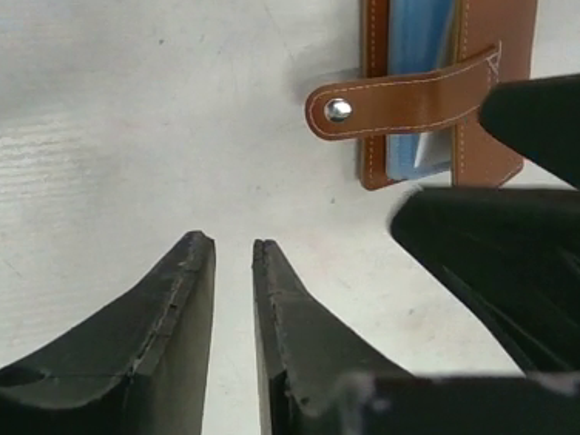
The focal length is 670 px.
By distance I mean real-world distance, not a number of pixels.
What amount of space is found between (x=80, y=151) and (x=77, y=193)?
0.050 ft

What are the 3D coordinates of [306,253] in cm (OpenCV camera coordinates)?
(0.6, 1.5, 29.1)

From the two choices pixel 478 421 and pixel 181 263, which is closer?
pixel 478 421

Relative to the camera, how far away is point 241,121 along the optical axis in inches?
9.90

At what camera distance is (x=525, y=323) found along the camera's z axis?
0.454 ft

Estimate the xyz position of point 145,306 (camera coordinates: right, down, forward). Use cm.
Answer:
(-2.2, 1.3, 10.0)

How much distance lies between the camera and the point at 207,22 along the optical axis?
230 mm

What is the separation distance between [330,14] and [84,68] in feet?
0.313

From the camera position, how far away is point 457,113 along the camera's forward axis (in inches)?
9.82

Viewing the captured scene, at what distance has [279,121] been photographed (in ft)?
0.851

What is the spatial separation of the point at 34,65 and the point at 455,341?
0.842ft

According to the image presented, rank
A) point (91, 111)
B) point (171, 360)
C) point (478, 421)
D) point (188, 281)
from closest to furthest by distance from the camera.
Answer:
point (478, 421) < point (171, 360) < point (188, 281) < point (91, 111)

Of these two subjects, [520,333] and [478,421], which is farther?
[520,333]

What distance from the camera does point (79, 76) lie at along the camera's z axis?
0.710ft

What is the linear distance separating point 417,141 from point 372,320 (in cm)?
9.7

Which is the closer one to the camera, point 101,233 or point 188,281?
point 188,281

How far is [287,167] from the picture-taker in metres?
0.270

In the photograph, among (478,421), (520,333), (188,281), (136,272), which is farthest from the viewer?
(136,272)

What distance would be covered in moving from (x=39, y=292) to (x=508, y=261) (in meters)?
0.172

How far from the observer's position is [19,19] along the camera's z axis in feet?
0.658

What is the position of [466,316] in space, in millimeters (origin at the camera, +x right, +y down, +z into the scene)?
(92, 52, 359)

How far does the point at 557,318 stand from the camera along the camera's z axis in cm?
13.4

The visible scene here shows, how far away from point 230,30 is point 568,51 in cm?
17.6
